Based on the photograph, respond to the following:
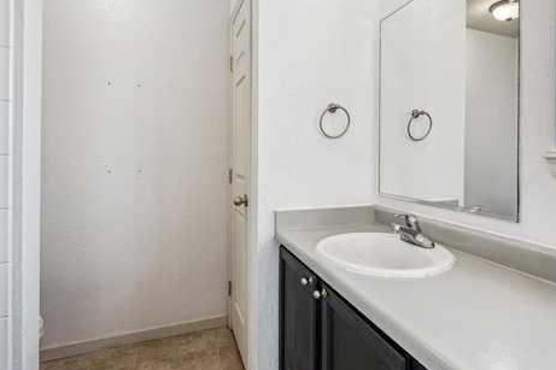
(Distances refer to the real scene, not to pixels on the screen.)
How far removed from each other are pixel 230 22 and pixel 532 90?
1.86 m

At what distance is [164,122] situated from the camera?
2.13 m

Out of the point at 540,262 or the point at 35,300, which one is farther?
the point at 35,300

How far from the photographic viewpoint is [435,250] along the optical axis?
1.10m

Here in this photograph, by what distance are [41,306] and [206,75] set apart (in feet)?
5.61

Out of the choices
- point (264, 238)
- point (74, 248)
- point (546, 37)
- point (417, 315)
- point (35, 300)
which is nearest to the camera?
point (417, 315)

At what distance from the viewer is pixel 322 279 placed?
105cm

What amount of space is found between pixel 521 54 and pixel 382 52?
28.5 inches

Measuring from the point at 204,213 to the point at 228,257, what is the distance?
35 centimetres

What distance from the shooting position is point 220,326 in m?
2.33

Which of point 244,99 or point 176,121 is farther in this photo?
point 176,121

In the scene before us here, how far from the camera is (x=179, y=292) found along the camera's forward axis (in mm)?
2248

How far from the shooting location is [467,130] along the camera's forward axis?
1.15 meters

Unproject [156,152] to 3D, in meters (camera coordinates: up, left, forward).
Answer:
(0.22, 0.79, 2.13)

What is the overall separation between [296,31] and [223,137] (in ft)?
3.29

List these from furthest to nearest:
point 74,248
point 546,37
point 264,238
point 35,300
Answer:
point 74,248, point 264,238, point 35,300, point 546,37

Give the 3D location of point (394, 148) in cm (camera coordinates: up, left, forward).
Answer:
(18, -57, 150)

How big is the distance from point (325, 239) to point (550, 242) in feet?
2.32

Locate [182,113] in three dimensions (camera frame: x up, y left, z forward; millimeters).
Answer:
(484, 632, 2159)

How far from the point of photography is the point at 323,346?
1.10m

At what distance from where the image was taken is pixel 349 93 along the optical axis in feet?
5.11

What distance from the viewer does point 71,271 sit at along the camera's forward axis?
204 centimetres

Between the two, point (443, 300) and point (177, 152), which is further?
point (177, 152)
